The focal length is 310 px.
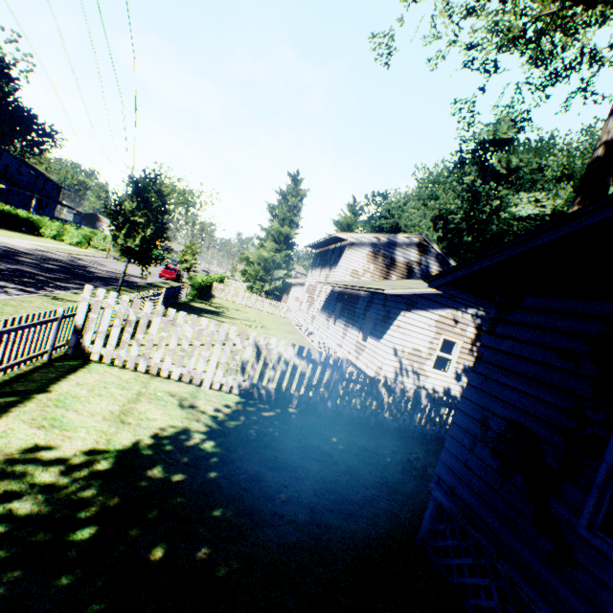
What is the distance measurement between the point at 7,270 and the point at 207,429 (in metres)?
15.7

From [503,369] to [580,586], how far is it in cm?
245

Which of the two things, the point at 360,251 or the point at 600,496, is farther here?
the point at 360,251

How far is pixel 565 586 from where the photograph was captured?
3.21 meters

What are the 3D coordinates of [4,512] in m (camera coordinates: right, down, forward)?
(-3.45, 2.36, 3.50)

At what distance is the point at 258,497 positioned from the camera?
16.7 feet

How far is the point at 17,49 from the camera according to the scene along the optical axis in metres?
63.5

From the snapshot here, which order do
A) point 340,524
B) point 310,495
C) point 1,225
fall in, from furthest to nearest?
1. point 1,225
2. point 310,495
3. point 340,524

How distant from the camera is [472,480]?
458cm

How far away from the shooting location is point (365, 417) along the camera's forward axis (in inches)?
386

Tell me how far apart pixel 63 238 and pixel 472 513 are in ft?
162

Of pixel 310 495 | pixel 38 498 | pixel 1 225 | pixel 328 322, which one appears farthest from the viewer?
pixel 1 225

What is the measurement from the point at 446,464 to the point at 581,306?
123 inches

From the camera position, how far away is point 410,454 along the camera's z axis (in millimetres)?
8812

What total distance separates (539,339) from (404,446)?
6.27 meters

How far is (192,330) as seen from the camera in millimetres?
8430

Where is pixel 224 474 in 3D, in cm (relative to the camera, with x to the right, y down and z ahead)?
(-144, 295, 538)

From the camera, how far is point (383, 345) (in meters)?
12.9

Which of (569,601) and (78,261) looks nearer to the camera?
(569,601)

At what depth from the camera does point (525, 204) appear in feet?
93.1

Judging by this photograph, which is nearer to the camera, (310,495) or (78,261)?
(310,495)

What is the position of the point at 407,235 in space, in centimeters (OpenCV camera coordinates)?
(731, -517, 2219)

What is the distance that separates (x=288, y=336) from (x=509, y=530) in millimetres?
19680
